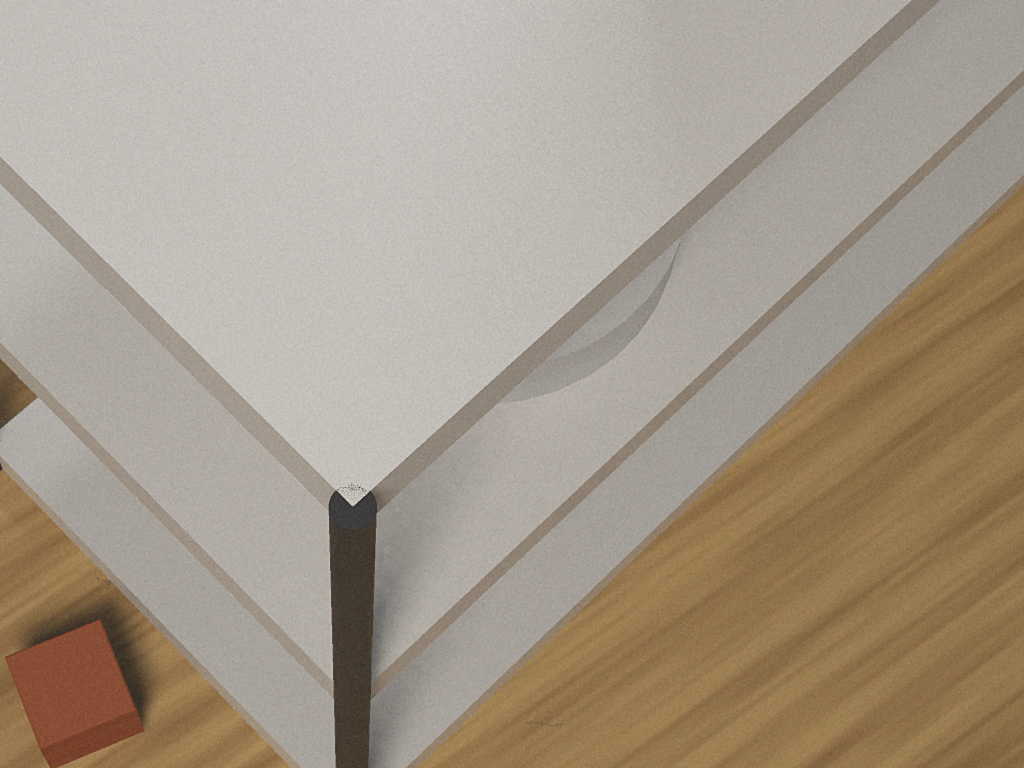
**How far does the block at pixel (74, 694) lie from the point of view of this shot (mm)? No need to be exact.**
Approximately 699 millimeters.

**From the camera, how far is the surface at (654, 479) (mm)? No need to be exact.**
Around 749 millimeters.

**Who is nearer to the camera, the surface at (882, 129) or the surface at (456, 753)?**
The surface at (882, 129) is closest.

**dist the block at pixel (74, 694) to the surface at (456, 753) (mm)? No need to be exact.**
About 118 millimeters.

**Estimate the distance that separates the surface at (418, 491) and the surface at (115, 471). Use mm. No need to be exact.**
About 77 millimeters.

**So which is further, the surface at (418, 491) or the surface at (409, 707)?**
Probably the surface at (409, 707).

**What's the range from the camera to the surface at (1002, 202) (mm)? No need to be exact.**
Roughly 807 millimeters.

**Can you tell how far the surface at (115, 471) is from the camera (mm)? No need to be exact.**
Maybe 597 millimeters.

